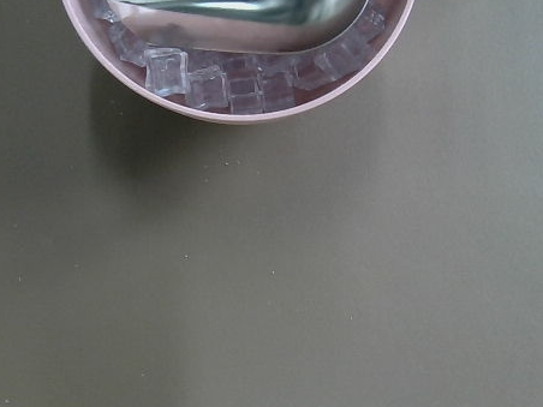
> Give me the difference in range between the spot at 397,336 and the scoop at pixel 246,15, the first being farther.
0.078 m
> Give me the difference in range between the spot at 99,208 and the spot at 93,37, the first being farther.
0.077 m
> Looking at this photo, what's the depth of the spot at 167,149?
0.382 m
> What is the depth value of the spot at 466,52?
0.403 m
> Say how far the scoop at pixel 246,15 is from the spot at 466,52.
0.185 m
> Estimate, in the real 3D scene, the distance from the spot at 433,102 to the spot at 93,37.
0.235 m
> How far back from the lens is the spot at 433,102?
0.397 m
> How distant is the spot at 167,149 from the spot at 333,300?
0.154 m
